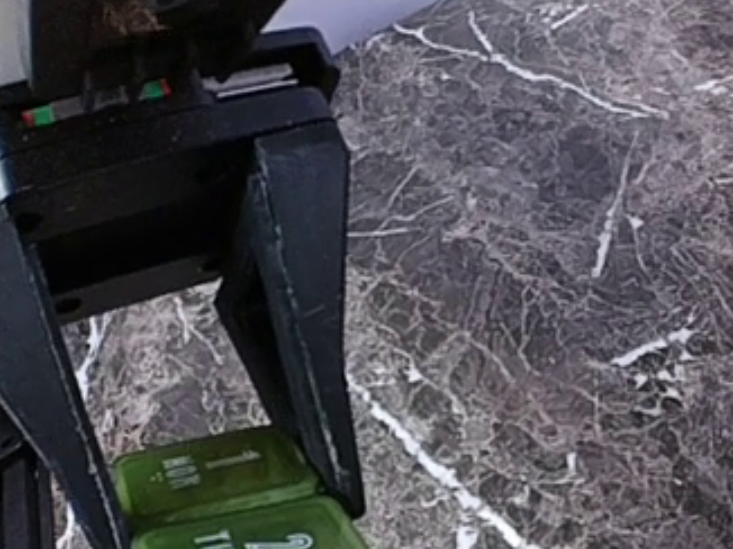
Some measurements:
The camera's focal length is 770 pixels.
<question>Give me the range from the camera to the surface at x=623, y=390. Tell me briefly.</question>
<answer>0.317 m, roughly.</answer>
<question>how much further is the surface at x=10, y=442 than the surface at x=529, y=390 from the cam
Tell me briefly.</question>
<answer>Roughly 0.110 m farther from the camera.</answer>
<question>How long would a straight line from the surface at x=536, y=385 to the surface at x=46, y=14 be? Tell me briefly.</question>
<answer>Best guess: 0.293 m.</answer>
<question>How much further from the lens than the surface at x=46, y=14 is the surface at x=563, y=417? Tell me briefly.</question>
<answer>The surface at x=563, y=417 is 0.242 m farther back.</answer>
